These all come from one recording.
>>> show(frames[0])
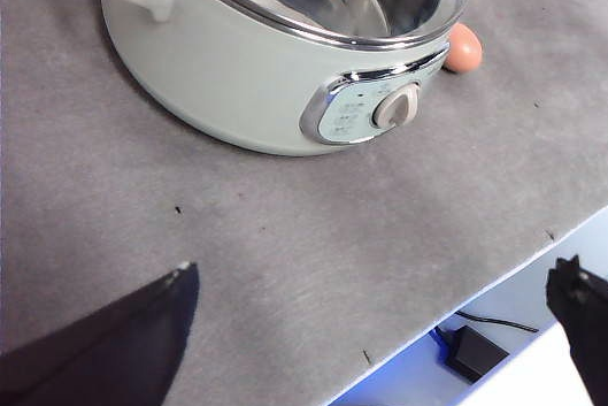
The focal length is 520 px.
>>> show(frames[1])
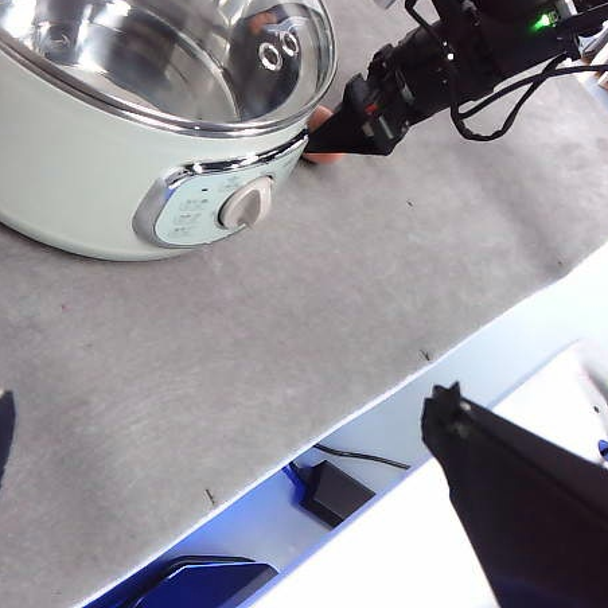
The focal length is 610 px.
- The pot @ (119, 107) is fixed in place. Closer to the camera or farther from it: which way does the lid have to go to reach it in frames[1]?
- Closer.
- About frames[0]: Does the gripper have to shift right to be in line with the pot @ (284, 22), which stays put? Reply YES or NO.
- NO.
